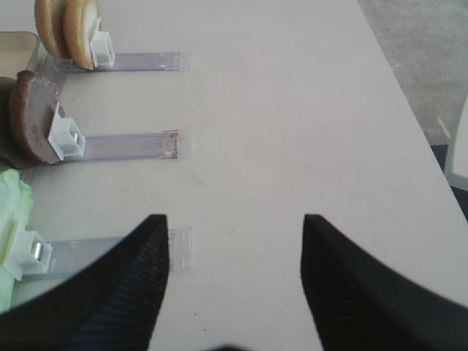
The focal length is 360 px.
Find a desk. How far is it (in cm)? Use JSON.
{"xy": [278, 110], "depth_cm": 40.9}
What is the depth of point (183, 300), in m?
0.273
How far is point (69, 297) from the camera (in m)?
0.069
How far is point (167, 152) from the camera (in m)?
0.357
